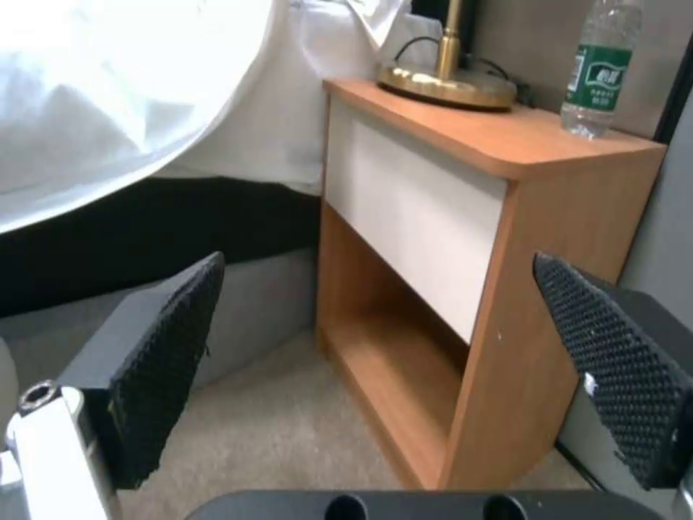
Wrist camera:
Q1. Tell which is farther away: the smooth wooden nightstand at 463,239 or the spot at 616,403.
A1. The smooth wooden nightstand at 463,239

Q2. Next: the spot at 351,461 or the spot at 141,400, which is closer to the camera?
A2. The spot at 141,400

Q3. Could you figure out which of the spot at 342,325 and the spot at 431,71 is farther away?
A3. The spot at 342,325

Q4. Which is at less depth: the spot at 548,475 or the spot at 185,492?
A4. The spot at 185,492

Q5. For the log: distance between the spot at 185,492 and the smooth wooden nightstand at 463,239? A rough figure will do.
A5. Approx. 50cm

Q6. Find the distance between the spot at 616,403 and the spot at 548,475. A rough figure will do.
A6. Approx. 68cm

